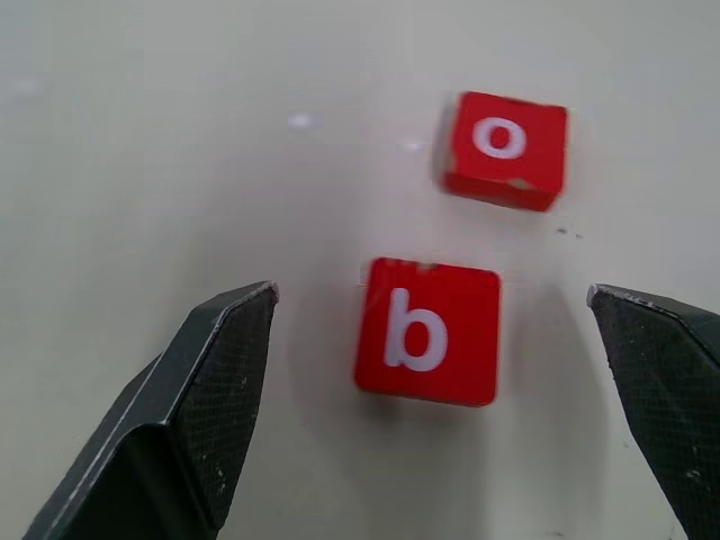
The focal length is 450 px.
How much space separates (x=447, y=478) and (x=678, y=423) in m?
0.05

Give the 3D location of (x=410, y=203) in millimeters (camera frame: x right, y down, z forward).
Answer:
(15, -19, 126)

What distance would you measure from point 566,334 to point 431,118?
0.07 meters

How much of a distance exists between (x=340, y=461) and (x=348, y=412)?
0.01 metres

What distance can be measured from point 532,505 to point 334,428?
1.87 inches

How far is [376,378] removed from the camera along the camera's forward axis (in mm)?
96

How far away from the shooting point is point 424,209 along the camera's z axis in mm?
125

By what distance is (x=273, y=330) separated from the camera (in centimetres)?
11.0

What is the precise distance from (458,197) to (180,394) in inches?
3.63

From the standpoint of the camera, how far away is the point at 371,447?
0.10m

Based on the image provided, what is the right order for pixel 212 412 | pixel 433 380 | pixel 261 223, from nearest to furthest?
pixel 212 412, pixel 433 380, pixel 261 223

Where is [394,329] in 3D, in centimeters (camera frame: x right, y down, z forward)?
(0.9, 1.3, 9.8)

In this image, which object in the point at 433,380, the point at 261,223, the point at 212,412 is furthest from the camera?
the point at 261,223

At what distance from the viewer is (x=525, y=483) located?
0.10 meters

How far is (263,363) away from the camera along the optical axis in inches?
3.54

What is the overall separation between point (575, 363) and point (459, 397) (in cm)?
3.4

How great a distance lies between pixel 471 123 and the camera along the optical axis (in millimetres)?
121

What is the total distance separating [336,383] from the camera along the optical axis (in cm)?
10.6

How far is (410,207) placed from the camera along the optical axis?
4.93 inches

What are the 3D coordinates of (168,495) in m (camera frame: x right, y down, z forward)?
(-0.026, 0.032, 0.061)

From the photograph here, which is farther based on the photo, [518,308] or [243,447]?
[518,308]

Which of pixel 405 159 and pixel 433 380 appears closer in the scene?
pixel 433 380

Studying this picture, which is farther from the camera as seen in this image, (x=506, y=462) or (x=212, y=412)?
(x=506, y=462)
